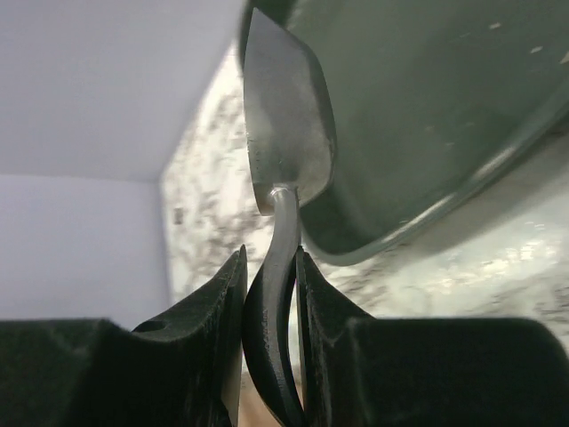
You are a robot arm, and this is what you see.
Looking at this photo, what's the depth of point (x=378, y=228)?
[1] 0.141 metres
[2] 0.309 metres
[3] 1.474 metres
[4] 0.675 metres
2
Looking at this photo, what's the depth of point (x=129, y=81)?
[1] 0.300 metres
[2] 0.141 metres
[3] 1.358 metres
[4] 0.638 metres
4
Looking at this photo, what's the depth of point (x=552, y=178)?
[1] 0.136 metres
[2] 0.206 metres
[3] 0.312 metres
2
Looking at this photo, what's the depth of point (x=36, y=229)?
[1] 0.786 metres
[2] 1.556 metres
1
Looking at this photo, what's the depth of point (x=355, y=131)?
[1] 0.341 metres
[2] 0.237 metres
1
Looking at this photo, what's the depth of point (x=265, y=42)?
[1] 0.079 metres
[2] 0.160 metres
2
